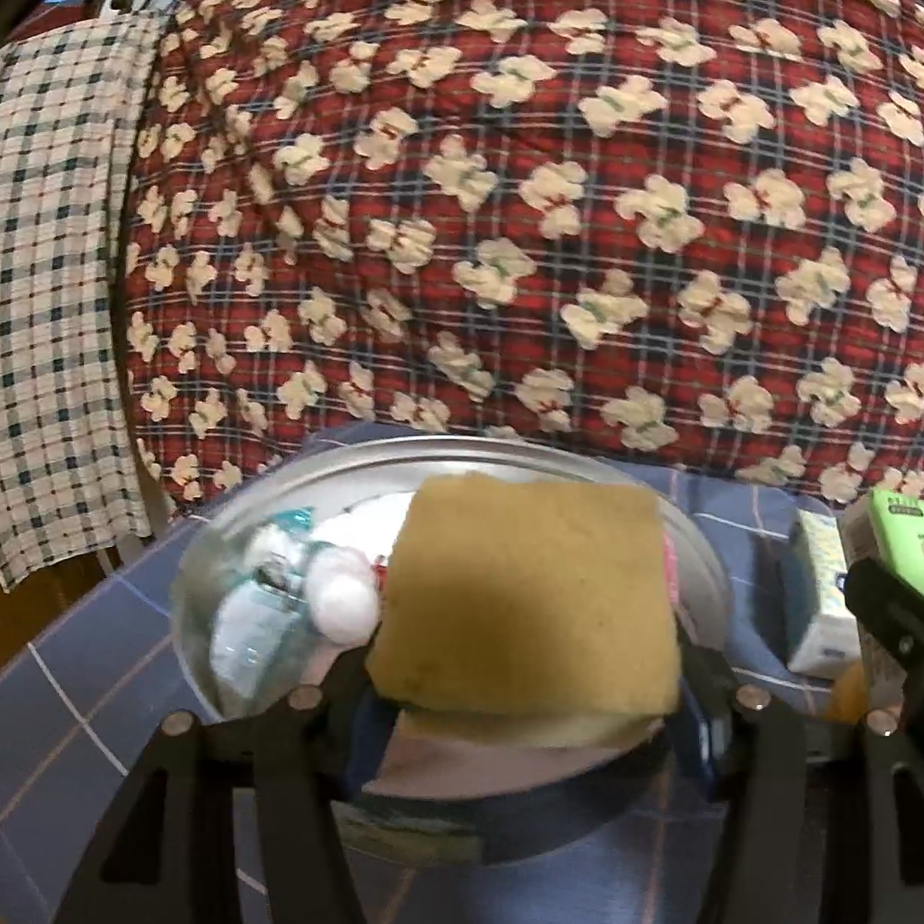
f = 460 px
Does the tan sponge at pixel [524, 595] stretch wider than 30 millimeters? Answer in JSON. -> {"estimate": true}
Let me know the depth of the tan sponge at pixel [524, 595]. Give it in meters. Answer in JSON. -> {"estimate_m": 0.094}
